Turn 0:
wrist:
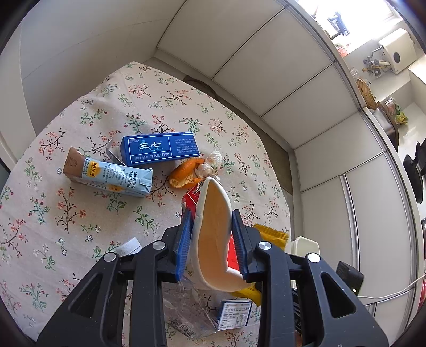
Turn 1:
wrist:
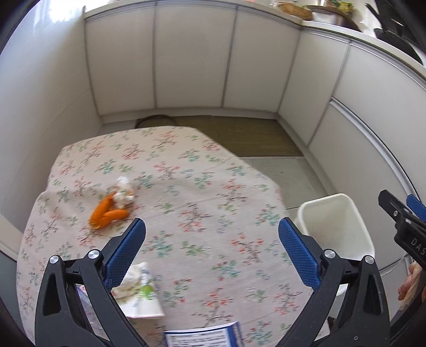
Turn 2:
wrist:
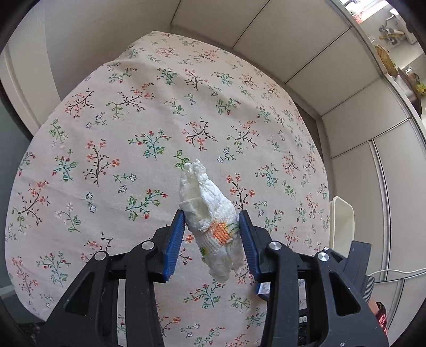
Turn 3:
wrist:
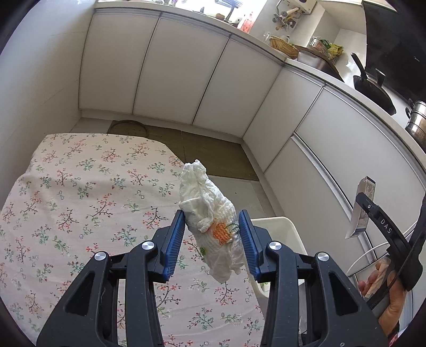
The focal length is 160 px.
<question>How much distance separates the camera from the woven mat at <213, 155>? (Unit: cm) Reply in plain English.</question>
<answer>Its depth is about 106.3 centimeters.</answer>
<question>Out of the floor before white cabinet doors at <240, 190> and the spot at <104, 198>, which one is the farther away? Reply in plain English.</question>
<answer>The floor before white cabinet doors at <240, 190> is further away.</answer>
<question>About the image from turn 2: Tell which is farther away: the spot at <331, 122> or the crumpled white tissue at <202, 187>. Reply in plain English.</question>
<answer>the spot at <331, 122></answer>
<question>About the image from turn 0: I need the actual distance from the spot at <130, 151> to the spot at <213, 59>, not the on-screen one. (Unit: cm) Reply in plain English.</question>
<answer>approx 83.5 centimeters</answer>
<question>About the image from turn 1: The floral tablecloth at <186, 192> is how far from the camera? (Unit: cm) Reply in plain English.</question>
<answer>The camera is 30.8 centimeters from the floral tablecloth at <186, 192>.</answer>
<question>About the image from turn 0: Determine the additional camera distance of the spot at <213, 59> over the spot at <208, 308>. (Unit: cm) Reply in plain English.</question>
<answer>54.1 centimeters farther.</answer>
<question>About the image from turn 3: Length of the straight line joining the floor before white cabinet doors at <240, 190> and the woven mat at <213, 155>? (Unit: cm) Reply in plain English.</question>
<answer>It's about 29.7 centimeters.</answer>
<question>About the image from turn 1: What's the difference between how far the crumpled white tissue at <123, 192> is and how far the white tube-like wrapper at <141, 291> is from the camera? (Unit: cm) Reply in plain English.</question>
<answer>By about 11.7 centimeters.</answer>
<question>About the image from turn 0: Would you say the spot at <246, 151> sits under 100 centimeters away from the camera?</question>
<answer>Yes</answer>
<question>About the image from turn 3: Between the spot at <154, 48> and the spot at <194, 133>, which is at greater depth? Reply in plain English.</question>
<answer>The spot at <194, 133>, I'd say.</answer>
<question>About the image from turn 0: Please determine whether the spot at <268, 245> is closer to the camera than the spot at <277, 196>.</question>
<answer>Yes</answer>
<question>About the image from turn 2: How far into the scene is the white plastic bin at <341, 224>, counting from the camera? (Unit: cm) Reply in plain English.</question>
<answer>I'd estimate 47.2 centimeters.</answer>
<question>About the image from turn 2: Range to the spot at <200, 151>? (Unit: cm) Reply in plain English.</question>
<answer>Somewhere near 23.8 centimeters.</answer>
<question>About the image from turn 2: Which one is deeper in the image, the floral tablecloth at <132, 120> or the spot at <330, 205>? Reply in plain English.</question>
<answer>The more distant is the spot at <330, 205>.</answer>
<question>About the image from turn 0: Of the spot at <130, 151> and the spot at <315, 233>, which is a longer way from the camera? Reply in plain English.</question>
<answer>The more distant is the spot at <315, 233>.</answer>
